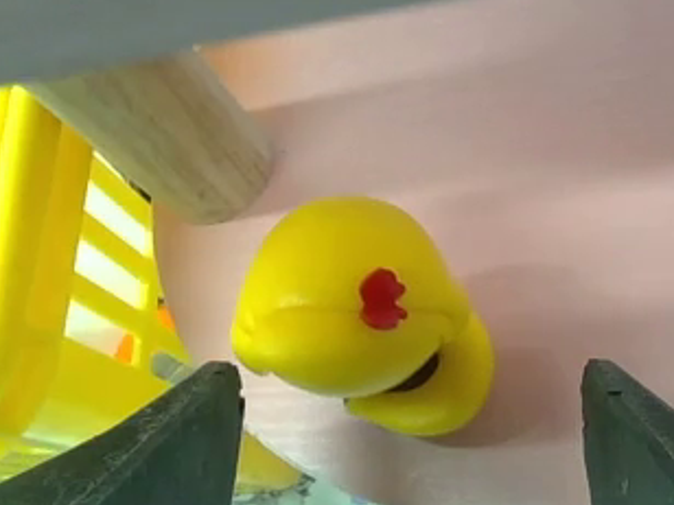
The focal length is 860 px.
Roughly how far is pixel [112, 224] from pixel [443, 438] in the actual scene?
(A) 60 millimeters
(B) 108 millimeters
B
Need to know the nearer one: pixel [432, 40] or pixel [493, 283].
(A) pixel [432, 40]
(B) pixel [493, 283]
B
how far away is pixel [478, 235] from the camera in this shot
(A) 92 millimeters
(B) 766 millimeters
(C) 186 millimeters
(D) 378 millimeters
C
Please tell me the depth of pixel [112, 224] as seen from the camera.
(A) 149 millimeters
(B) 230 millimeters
B
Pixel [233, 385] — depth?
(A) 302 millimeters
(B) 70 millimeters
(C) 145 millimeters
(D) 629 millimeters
C
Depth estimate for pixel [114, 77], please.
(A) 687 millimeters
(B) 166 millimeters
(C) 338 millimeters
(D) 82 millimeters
B
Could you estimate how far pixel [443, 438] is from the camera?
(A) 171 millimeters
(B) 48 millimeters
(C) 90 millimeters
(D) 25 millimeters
A
